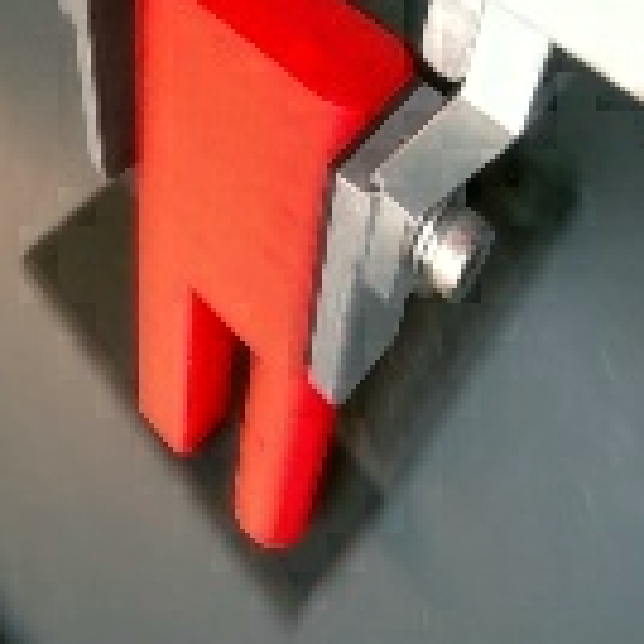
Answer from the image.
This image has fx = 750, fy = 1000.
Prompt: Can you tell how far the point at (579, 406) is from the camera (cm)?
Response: Roughly 20.6 cm.

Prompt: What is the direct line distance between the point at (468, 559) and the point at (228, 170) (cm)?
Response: Roughly 12.2 cm.

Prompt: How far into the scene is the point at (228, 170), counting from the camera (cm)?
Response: Roughly 13.8 cm.

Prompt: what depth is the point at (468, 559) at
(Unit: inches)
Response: Roughly 8.6 in.

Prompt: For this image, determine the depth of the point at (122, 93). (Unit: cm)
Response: Roughly 14.2 cm.

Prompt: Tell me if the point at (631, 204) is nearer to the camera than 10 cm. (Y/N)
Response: N.

